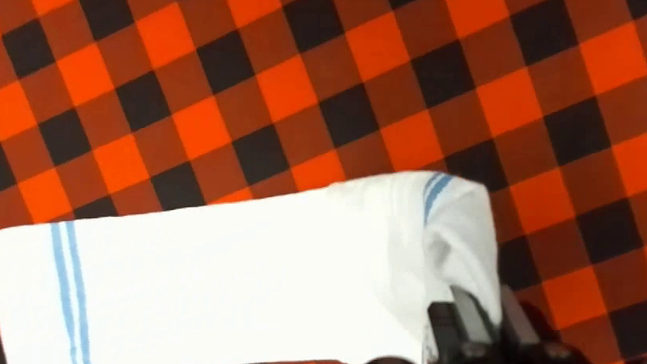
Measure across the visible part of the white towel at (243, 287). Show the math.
Real span: about 13.6 cm
Edge pixels: (232, 203), (254, 363)
Span in the image = sqrt((254 - 232)^2 + (363 - 203)^2) = 162 px
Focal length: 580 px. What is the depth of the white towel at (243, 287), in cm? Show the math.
Depth = focal length * real span / span in the image = 580 * 13.6 / 162 = 48.7 cm
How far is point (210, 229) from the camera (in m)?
0.485
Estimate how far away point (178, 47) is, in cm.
48.2
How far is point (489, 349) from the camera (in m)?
0.130
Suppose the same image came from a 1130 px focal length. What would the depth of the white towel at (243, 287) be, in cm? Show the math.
Depth = focal length * real span / span in the image = 1130 * 13.6 / 162 = 94.9 cm
